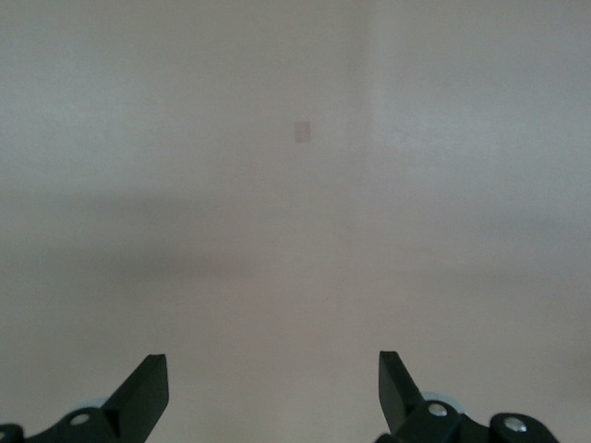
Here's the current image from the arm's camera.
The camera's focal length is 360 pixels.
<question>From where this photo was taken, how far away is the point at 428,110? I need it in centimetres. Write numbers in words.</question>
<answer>fifty-three centimetres</answer>
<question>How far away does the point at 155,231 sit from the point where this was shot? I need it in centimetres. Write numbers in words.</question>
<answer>fifty-five centimetres</answer>
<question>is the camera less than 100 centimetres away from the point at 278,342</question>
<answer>yep</answer>
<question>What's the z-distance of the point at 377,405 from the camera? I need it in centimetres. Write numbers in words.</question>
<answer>sixty-one centimetres</answer>
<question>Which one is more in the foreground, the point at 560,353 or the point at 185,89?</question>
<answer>the point at 185,89</answer>
